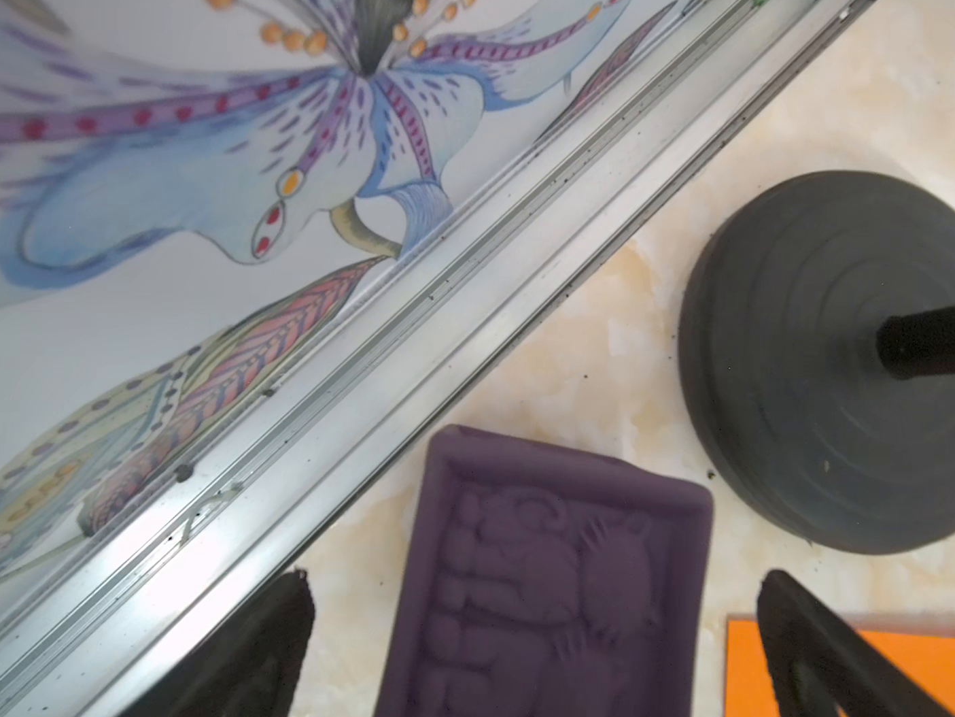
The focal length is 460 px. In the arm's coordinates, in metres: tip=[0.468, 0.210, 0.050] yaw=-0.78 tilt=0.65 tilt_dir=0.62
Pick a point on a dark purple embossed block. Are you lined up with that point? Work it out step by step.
Dark purple embossed block: pixel (547, 613)
Spot straight below the gripper: (537, 600)
Error right in the picture ≈ -0.001 m
Error up in the picture ≈ 0.004 m
Picture right, in the arm's axes = (cos(yaw), sin(yaw)) = (cos(-0.78), sin(-0.78)) = (0.711, -0.703)
Picture up, in the arm's axes = (-sin(yaw), cos(yaw)) = (0.703, 0.711)
Move = error right × picture right + error up × picture up = -0.001 × (0.711, -0.703) + 0.004 × (0.703, 0.711) = (0.002, 0.004) m
Goal = tip + move = (0.468, 0.210) + (0.002, 0.004) = (0.470, 0.214) m
Distance to move = √(0.002² + 0.004²) = 0.004 m
Lined up (within 0.02 m)? 0.004 < 0.02, so yes
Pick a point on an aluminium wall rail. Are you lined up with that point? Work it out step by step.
Aluminium wall rail: pixel (384, 401)
Spot straight below the gripper: (537, 600)
Error right in the picture ≈ -0.049 m
Error up in the picture ≈ 0.043 m
Picture right, in the arm's axes = (cos(yaw), sin(yaw)) = (cos(-0.78), sin(-0.78)) = (0.711, -0.703)
Picture up, in the arm's axes = (-sin(yaw), cos(yaw)) = (0.703, 0.711)
Move = error right × picture right + error up × picture up = -0.049 × (0.711, -0.703) + 0.043 × (0.703, 0.711) = (-0.005, 0.065) m
Goal = tip + move = (0.468, 0.210) + (-0.005, 0.065) = (0.463, 0.275) m
Distance to move = √((-0.005)² + 0.065²) = 0.065 m
Lined up (within 0.02 m)? 0.065 ≥ 0.02, so no
